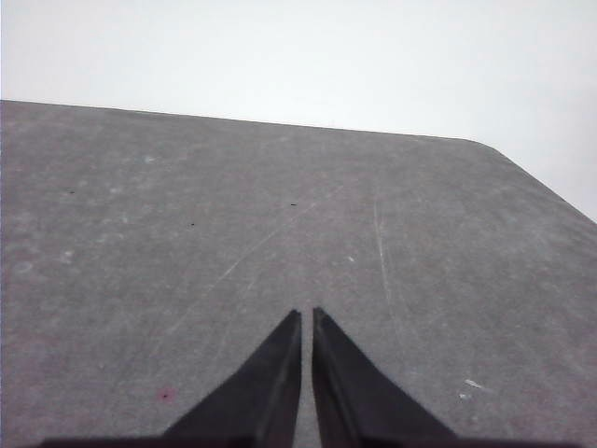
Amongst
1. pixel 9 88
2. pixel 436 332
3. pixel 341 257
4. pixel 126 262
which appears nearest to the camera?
pixel 436 332

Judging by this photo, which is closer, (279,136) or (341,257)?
(341,257)

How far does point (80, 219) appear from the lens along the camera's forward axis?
1.264 feet

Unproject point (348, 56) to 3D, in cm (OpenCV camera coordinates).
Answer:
(6.5, -25.7, 65.5)

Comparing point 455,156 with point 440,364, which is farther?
point 455,156

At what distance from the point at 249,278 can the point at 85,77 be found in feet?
1.619

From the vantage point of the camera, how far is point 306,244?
15.64 inches

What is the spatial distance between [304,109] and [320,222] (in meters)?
0.316

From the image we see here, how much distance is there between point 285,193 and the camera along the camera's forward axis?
19.03 inches

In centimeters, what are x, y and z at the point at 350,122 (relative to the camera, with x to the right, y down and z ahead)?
(7.3, -16.8, 71.0)

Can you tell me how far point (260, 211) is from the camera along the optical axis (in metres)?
0.441

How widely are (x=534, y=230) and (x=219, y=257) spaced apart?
35.7 cm

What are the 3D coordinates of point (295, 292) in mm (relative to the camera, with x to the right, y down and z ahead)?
(-9, 55, 333)

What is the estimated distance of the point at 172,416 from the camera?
9.09 inches

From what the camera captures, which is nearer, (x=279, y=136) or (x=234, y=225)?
(x=234, y=225)

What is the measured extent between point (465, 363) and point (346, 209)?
8.65 inches

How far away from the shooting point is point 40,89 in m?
0.644

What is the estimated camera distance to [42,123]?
1.889 feet

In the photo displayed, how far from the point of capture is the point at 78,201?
0.413 m

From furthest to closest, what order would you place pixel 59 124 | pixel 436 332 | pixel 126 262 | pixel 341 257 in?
1. pixel 59 124
2. pixel 341 257
3. pixel 126 262
4. pixel 436 332

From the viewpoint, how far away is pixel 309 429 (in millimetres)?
236

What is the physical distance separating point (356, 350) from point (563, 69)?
0.769 m

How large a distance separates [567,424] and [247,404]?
26.6cm
